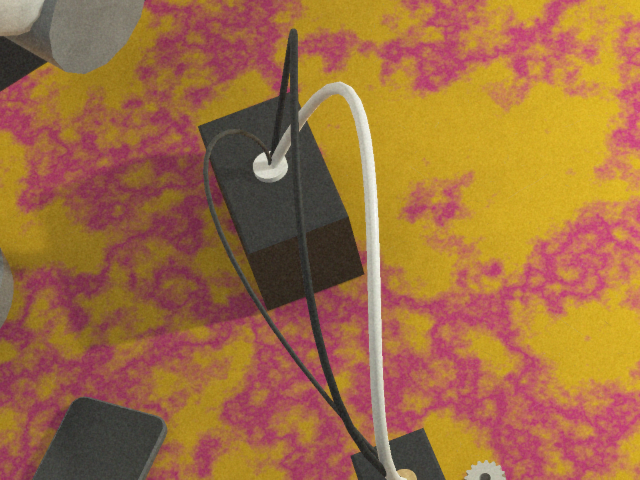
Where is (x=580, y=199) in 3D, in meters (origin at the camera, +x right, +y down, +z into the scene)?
(0.193, -0.030, 1.615)

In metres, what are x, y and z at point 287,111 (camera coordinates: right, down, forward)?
(-0.024, -0.095, 1.609)

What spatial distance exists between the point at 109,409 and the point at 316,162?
23.3cm

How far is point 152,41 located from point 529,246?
1.246 feet

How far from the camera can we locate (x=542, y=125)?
166.0 cm

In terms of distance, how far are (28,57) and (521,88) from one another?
4.903ft

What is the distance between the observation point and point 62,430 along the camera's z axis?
156.7 cm

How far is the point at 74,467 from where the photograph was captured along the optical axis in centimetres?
154.7

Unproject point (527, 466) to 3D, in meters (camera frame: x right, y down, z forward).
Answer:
(0.143, 0.156, 1.495)

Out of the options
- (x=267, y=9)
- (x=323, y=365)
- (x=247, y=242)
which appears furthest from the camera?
(x=267, y=9)

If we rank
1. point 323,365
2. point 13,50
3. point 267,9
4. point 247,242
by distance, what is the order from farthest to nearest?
point 13,50 → point 267,9 → point 247,242 → point 323,365

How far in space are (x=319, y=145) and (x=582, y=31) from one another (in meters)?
0.226

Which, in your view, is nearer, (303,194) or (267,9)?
(303,194)

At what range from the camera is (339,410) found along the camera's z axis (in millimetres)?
1286

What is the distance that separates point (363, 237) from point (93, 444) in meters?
0.255

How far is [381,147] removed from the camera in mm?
1675

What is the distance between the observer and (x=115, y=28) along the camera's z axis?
1657 mm

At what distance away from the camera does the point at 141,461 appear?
1541 mm

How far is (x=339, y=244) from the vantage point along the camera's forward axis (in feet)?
5.149

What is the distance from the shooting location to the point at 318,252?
156.9cm

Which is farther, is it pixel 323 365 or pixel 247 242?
pixel 247 242

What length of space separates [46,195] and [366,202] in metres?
0.439

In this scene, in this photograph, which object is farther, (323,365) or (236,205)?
(236,205)
